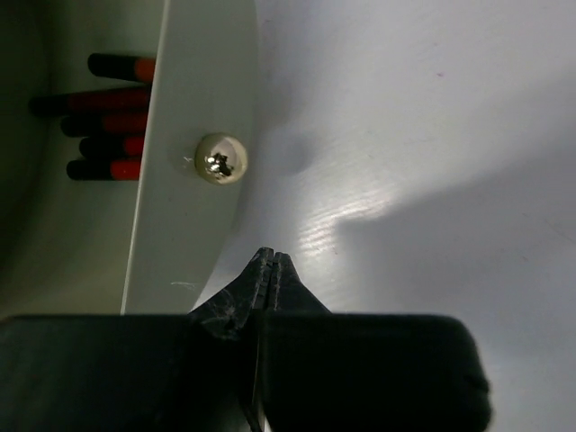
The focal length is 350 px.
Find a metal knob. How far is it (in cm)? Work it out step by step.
Pixel: (220, 159)
Edge pixels: (194, 158), (247, 158)
Span in pixels = 247 − 194 = 53 px
Real span ≈ 2.2 cm
Distance = focal length × real span ÷ span in pixels = 350 × 2.2 ÷ 53 = 14.5 cm
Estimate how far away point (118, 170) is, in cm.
20.8
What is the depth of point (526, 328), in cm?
16.2
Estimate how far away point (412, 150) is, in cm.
17.4
